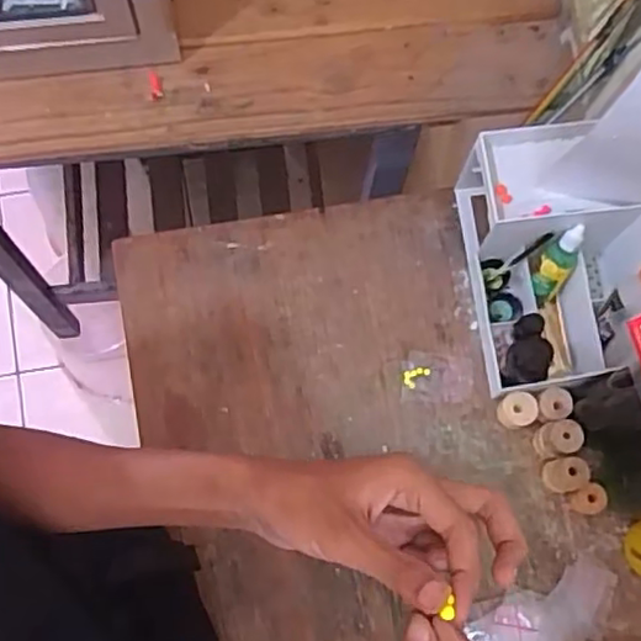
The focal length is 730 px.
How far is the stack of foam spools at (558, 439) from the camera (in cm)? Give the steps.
Edge pixels: (532, 439), (585, 439)
Physical size ≈ 5.0 cm
Apparent size = 585 − 532 = 53 px
Distance from the camera = focal length × physical size ÷ apparent size = 730 × 5.0 ÷ 53 = 68.9 cm
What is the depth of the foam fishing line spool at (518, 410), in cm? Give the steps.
Edge pixels: (496, 410), (539, 410)
Physical size ≈ 4.3 cm
Apparent size = 539 − 496 = 43 px
Distance from the camera = focal length × physical size ÷ apparent size = 730 × 4.3 ÷ 43 = 73.0 cm
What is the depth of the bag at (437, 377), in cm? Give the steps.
Edge pixels: (400, 373), (473, 382)
Physical size ≈ 7.3 cm
Apparent size = √((473 − 400)² + (382 − 373)²) = 74 px
Distance from the camera = focal length × physical size ÷ apparent size = 730 × 7.3 ÷ 74 = 72.0 cm
